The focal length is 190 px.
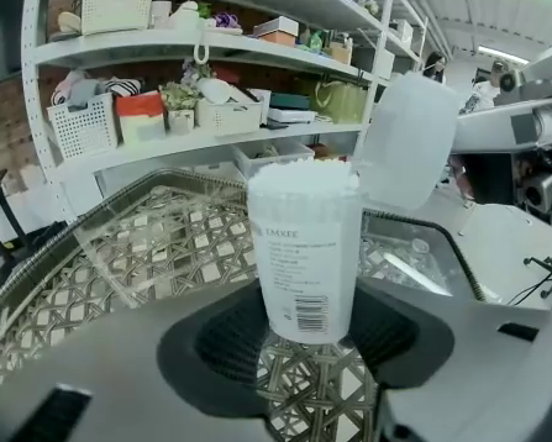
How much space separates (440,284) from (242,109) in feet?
2.825

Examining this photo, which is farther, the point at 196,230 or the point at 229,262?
the point at 196,230

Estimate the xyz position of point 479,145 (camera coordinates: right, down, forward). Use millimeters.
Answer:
(124, -42, 67)

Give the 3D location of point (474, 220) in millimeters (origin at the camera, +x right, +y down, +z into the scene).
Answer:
(1985, 94, 1275)

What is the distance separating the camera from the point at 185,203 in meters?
0.330

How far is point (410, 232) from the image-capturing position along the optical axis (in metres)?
0.278

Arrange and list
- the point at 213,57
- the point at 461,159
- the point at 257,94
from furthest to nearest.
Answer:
1. the point at 213,57
2. the point at 257,94
3. the point at 461,159

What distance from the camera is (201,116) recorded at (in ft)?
2.620

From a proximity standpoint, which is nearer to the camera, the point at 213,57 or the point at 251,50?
the point at 251,50

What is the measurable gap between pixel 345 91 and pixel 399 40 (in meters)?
0.918

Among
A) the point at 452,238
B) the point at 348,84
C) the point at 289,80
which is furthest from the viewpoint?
the point at 289,80

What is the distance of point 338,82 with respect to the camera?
1032 mm

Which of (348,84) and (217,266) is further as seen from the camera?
(348,84)

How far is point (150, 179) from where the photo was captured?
367 millimetres

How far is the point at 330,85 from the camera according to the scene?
106.8 cm

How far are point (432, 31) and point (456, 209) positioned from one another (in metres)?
3.568

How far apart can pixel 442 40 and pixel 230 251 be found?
16.926 feet

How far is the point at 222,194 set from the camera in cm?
36.1

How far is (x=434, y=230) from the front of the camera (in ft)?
0.891

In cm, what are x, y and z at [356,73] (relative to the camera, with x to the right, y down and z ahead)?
(52.6, -100.5, 94.5)

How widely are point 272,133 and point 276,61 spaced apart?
23.49 inches

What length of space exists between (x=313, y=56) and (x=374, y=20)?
0.702 metres

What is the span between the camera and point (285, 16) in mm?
925
